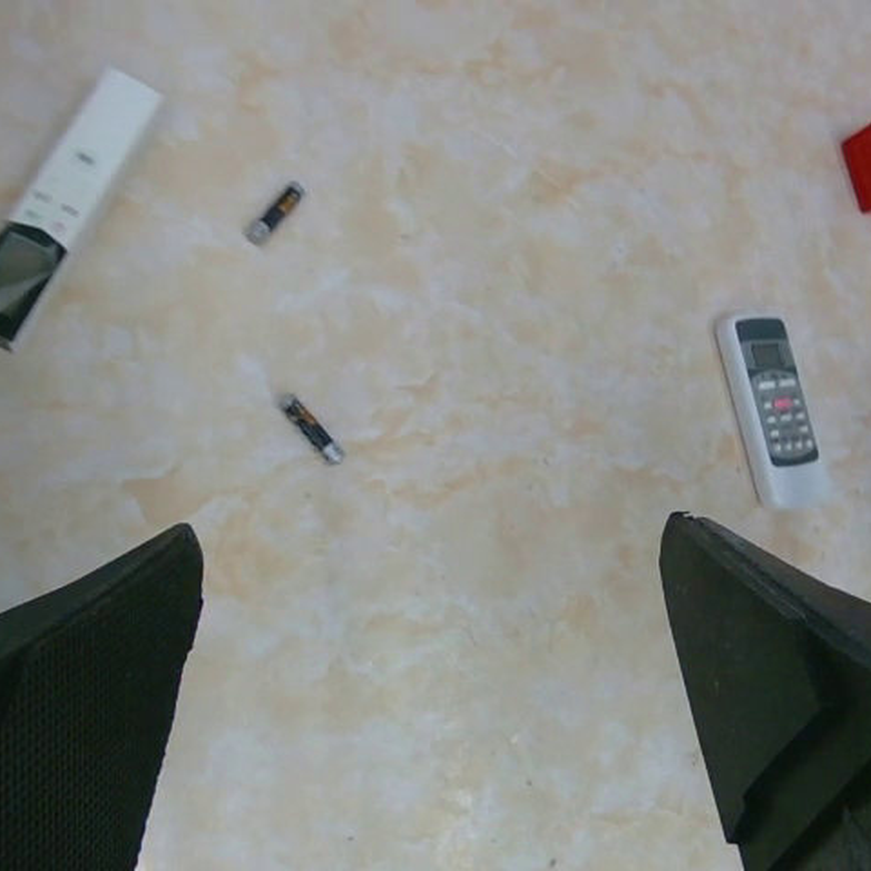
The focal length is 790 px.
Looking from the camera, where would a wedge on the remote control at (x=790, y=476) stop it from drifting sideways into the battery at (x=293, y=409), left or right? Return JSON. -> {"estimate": "left"}
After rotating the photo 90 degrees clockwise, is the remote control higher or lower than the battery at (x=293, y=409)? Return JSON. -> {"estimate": "lower"}
